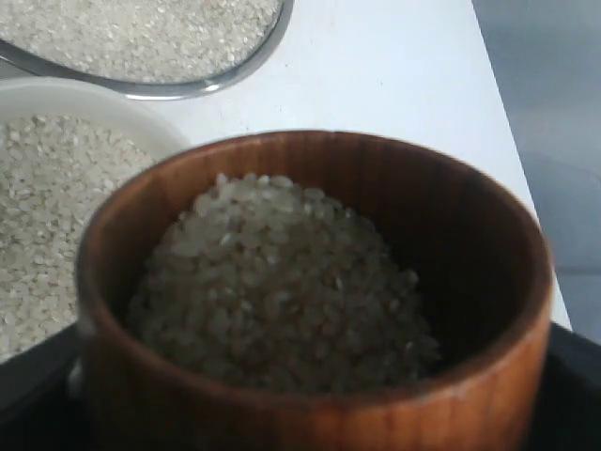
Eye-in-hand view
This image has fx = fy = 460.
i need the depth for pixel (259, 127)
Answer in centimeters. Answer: ~30 cm.
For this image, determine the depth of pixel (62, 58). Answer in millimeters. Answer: ~203 mm.
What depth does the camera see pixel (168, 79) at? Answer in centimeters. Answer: ~23 cm.
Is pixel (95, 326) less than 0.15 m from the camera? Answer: Yes.
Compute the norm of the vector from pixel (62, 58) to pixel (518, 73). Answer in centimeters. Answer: ~67 cm.
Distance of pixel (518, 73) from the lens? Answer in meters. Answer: ~0.69 m.
